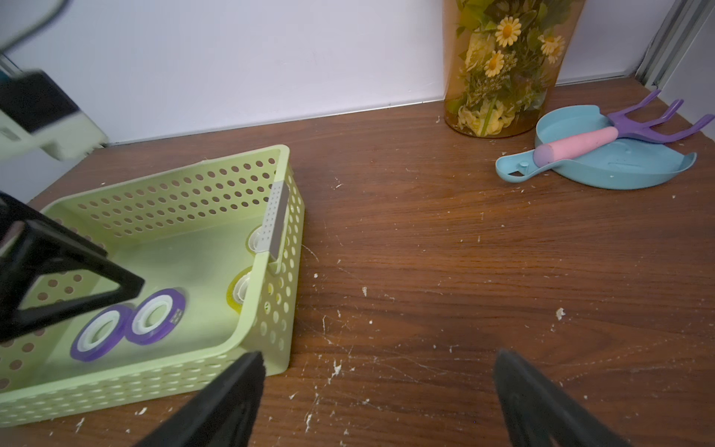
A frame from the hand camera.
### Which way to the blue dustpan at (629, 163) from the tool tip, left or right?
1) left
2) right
2)

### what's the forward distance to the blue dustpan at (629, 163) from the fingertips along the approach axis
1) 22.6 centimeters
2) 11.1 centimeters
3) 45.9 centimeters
1)

